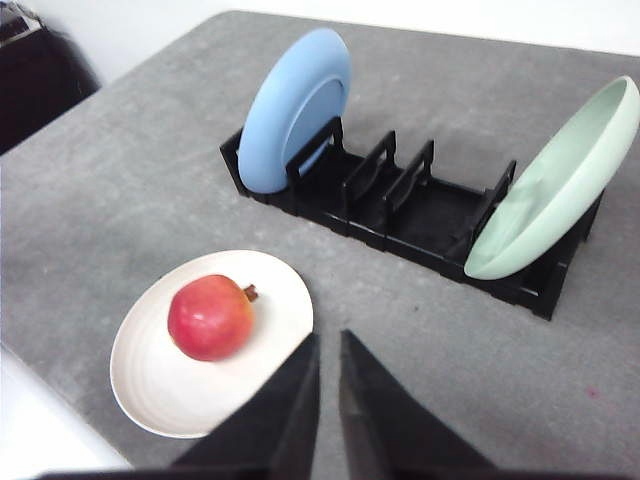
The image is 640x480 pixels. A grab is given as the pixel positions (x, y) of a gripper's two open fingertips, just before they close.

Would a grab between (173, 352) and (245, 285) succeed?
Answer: Yes

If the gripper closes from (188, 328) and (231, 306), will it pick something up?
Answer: No

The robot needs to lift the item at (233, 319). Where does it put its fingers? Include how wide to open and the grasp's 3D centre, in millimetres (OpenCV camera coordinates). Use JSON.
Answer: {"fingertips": [[169, 348], [251, 291]], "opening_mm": 90, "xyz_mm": [-112, 77, 432]}

